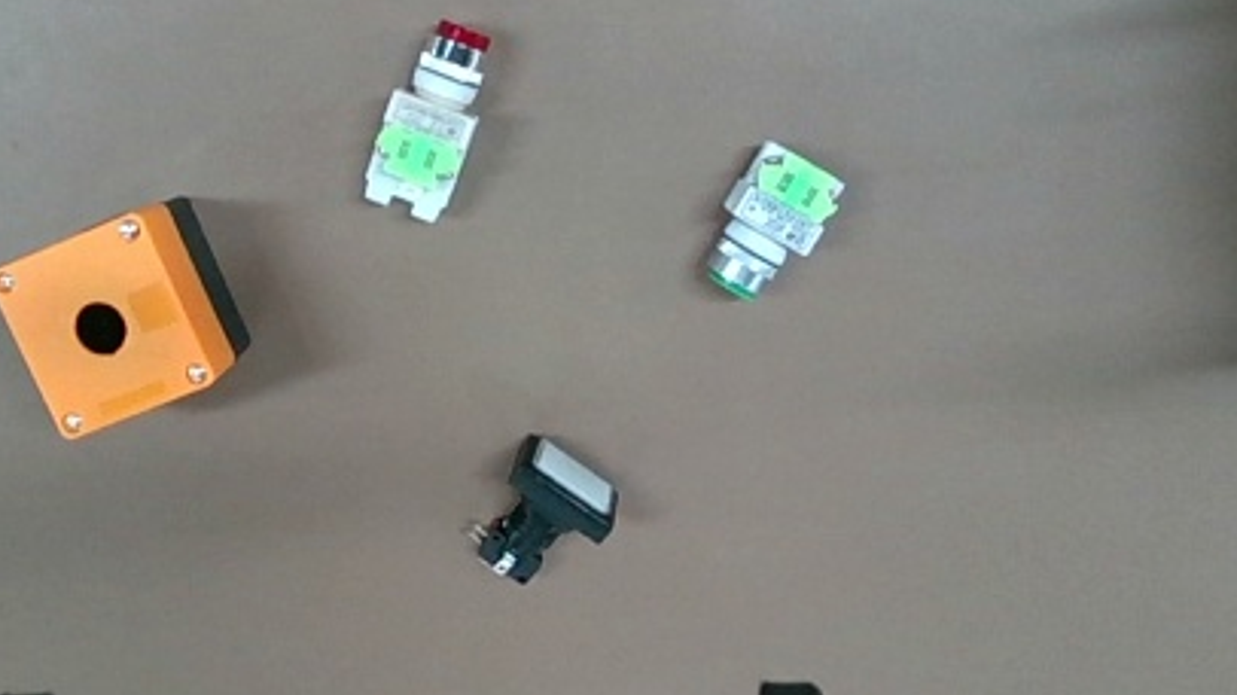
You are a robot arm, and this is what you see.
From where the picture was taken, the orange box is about 49.0 centimetres away.
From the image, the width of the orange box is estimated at 8.7 centimetres.
